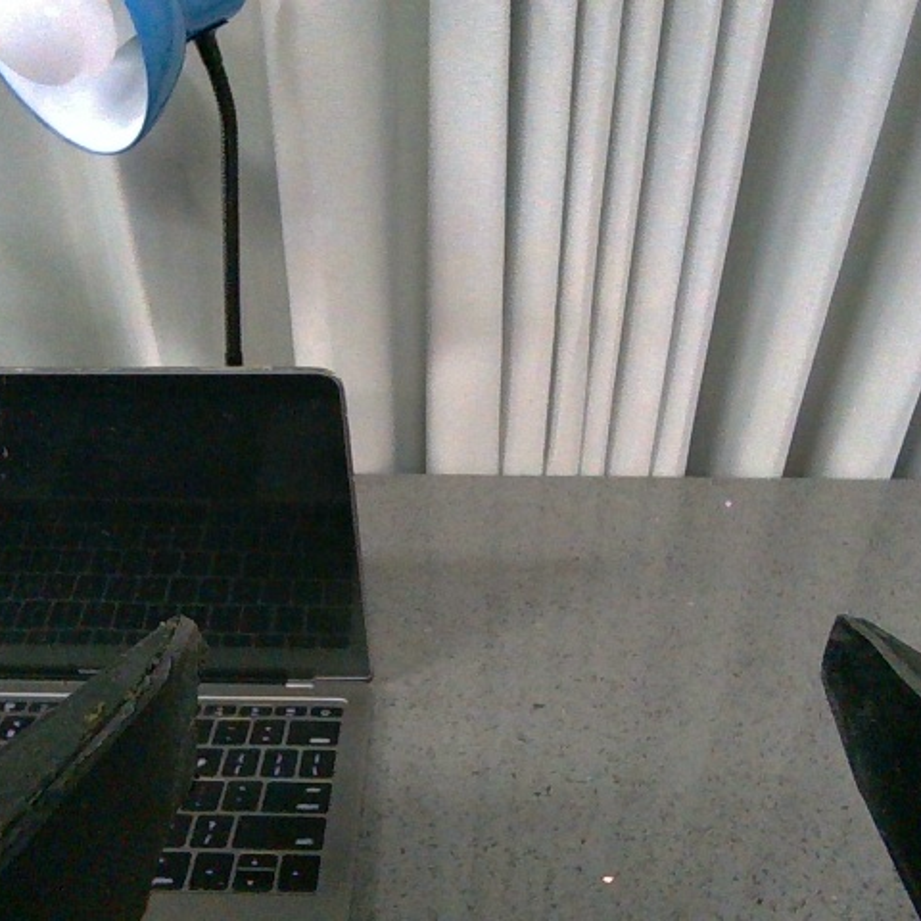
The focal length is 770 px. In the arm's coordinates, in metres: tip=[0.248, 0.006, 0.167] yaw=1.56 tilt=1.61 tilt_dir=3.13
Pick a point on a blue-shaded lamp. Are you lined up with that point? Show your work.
Blue-shaded lamp: pixel (93, 68)
Where the gripper would land if it went straight down: below the picture
Offset right in the picture ≈ -0.164 m
Offset up in the picture ≈ 0.310 m
Picture right, in the arm's axes = (cos(yaw), sin(yaw)) = (cos(1.56), sin(1.56)) = (0.011, 1.000)
Picture up, in the arm's axes = (-sin(yaw), cos(yaw)) = (-1.000, 0.011)
Move = offset right · picture right + offset up · picture up = -0.164 · (0.011, 1.000) + 0.310 · (-1.000, 0.011) = (-0.312, -0.161) m
Goal = tip + move = (0.248, 0.006) + (-0.312, -0.161) = (-0.064, -0.155) m
Distance to move = √((-0.312)² + (-0.161)²) = 0.351 m
Lined up (within 0.02 m)? 0.351 ≥ 0.02, so no
